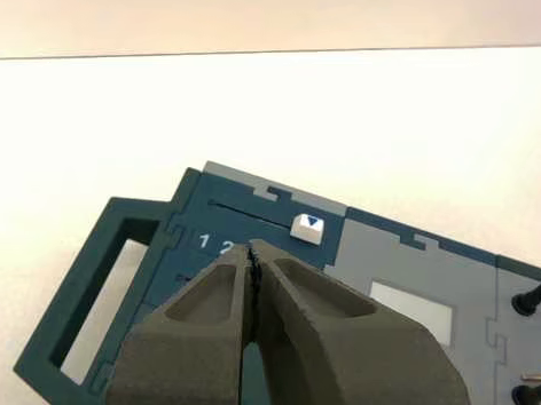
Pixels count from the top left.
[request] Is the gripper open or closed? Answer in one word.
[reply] Closed
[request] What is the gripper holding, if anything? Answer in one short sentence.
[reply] The gripper isn't holding anything.
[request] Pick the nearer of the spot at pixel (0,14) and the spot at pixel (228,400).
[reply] the spot at pixel (228,400)
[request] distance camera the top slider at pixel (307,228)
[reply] 30.9 centimetres
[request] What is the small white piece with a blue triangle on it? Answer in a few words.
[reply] A slider knob
